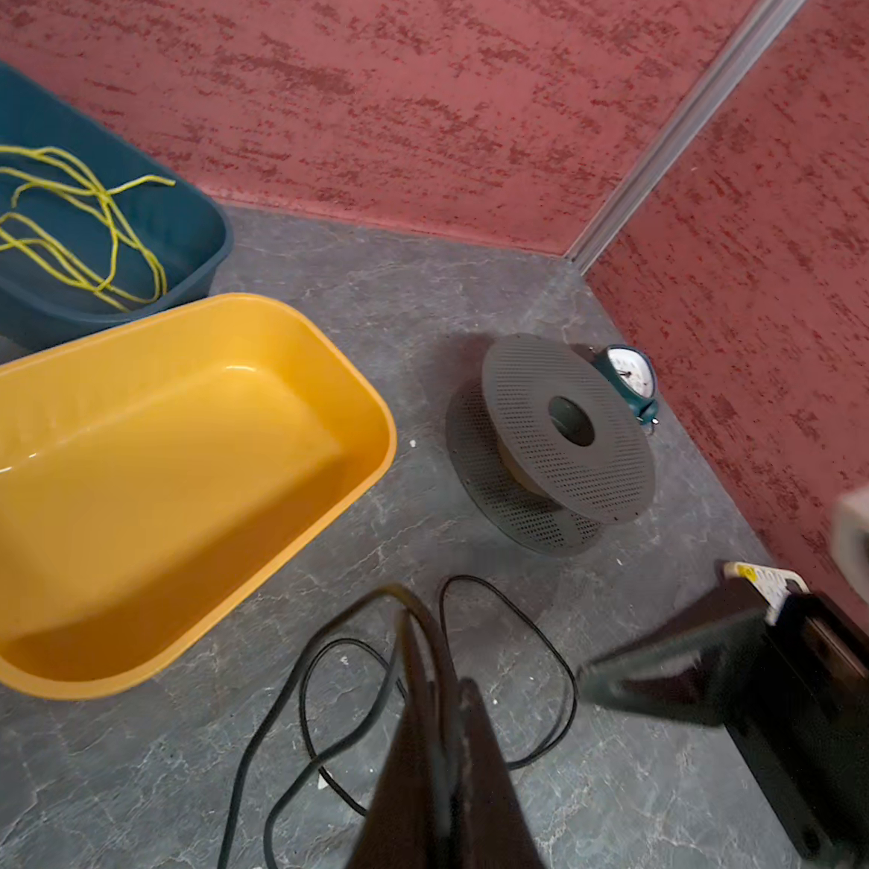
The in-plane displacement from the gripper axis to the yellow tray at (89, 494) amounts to 8.2 in left and 3.3 in down.
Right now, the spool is 13.6 in from the gripper tips.
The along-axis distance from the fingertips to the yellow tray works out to 7.5 in.
